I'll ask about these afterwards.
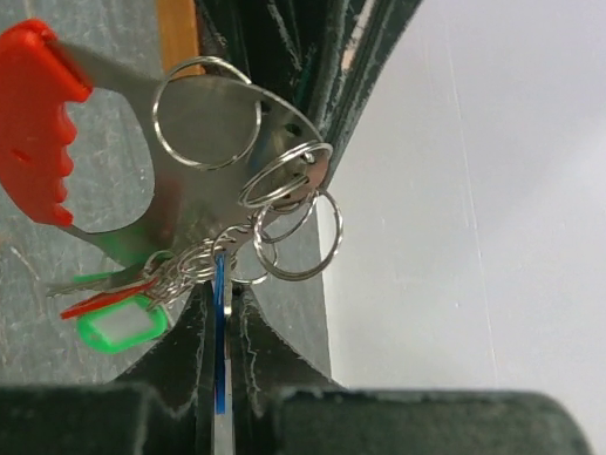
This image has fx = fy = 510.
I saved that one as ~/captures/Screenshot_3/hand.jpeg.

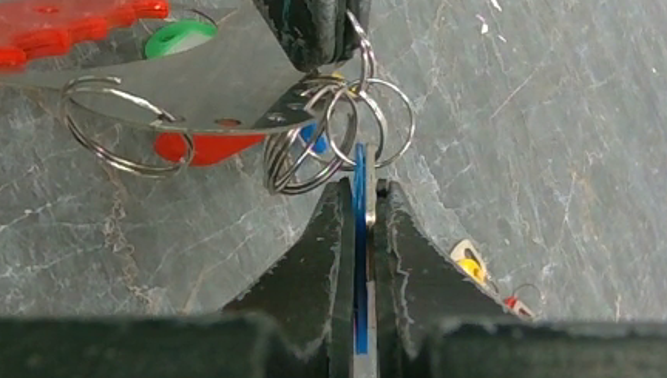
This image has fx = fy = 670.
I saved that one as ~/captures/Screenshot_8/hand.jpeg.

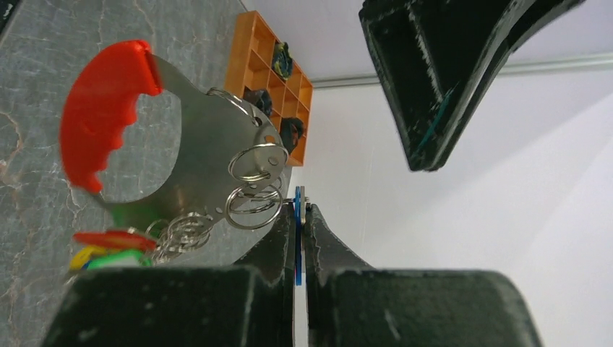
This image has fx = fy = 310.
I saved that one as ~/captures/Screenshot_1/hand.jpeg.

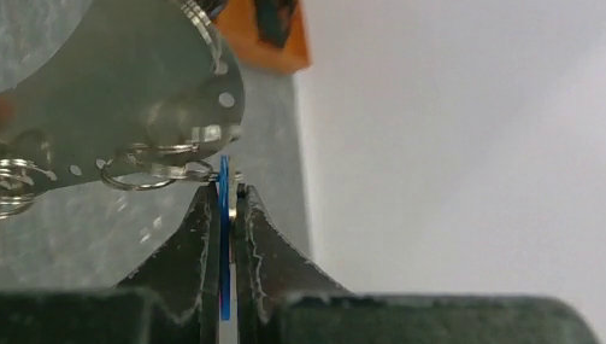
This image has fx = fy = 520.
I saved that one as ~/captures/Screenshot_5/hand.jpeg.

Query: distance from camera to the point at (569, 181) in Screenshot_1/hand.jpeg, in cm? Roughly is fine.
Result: Approx. 72 centimetres.
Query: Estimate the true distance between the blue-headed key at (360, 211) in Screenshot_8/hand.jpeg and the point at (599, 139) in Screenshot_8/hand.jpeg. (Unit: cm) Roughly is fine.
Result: Approx. 38 centimetres.
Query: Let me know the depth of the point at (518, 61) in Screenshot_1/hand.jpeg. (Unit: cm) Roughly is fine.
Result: Approx. 82 centimetres.
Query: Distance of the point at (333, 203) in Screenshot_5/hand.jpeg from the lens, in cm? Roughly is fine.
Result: Approx. 86 centimetres.
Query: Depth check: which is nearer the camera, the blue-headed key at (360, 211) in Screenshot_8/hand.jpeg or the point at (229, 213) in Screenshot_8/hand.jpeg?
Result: The blue-headed key at (360, 211) in Screenshot_8/hand.jpeg.
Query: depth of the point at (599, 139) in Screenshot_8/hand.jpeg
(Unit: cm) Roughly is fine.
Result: Approx. 45 centimetres.
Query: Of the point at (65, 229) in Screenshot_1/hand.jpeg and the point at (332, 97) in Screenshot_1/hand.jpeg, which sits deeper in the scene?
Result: The point at (332, 97) in Screenshot_1/hand.jpeg.
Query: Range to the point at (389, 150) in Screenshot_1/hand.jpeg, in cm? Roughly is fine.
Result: Approx. 90 centimetres.
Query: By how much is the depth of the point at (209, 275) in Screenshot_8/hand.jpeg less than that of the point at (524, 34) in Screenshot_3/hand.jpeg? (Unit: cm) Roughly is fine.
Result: 54 centimetres.
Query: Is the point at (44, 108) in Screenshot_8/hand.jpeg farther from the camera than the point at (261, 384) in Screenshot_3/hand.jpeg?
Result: Yes.
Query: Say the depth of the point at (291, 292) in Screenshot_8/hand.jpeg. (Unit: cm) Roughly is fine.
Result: Approx. 9 centimetres.
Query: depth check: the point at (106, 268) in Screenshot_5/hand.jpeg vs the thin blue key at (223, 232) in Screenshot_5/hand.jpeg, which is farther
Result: The point at (106, 268) in Screenshot_5/hand.jpeg.
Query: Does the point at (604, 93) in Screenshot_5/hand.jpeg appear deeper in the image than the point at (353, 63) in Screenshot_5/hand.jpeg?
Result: No.
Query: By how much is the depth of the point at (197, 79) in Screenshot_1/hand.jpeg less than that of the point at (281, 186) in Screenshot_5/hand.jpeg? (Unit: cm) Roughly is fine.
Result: 20 centimetres.
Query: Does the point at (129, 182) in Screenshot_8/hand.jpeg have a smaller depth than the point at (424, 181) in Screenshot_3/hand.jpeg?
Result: Yes.
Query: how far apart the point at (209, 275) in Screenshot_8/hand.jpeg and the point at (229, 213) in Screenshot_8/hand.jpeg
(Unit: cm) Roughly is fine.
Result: Approx. 2 centimetres.
